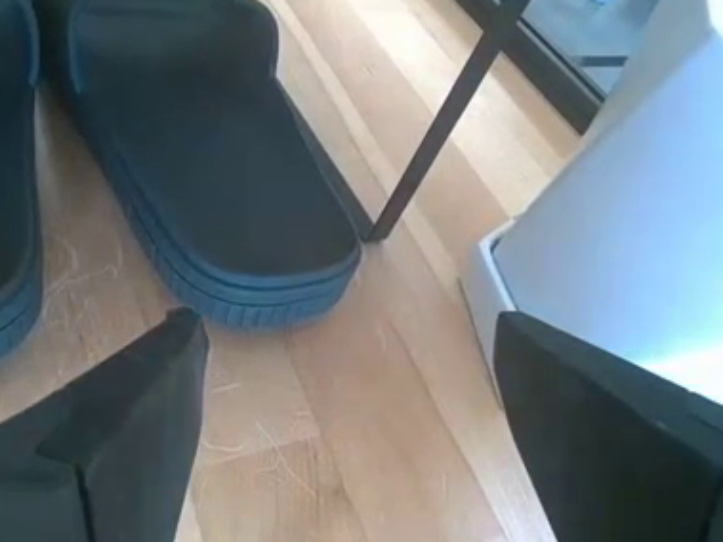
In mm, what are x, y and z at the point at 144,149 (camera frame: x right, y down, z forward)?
(-83, -46, 228)

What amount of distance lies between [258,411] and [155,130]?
0.381ft

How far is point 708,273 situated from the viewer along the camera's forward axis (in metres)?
0.18

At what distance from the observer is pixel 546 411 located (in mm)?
88

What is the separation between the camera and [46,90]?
0.906 ft

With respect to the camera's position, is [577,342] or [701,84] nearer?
[577,342]

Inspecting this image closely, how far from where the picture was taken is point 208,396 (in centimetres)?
20.9

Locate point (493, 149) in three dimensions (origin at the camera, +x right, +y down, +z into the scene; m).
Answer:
(0.076, -0.071, 0.374)

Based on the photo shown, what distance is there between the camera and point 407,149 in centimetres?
34.3

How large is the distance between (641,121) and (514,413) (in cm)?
12.2

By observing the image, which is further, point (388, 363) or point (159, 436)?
point (388, 363)

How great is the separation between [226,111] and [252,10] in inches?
1.94

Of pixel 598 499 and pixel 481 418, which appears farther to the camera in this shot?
pixel 481 418

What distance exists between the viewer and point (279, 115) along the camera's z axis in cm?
27.1

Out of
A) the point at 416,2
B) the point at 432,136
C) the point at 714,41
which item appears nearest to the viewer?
the point at 714,41

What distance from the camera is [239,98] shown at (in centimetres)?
26.9

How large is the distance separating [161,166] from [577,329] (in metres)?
0.16

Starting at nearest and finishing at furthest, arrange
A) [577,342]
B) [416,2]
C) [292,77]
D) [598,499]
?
[598,499]
[577,342]
[292,77]
[416,2]

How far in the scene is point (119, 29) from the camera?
25.4cm

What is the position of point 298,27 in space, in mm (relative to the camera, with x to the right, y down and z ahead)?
(-42, -159, 397)

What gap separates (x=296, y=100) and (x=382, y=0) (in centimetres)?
16.7

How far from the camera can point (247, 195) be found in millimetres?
230

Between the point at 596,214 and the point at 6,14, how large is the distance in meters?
0.24
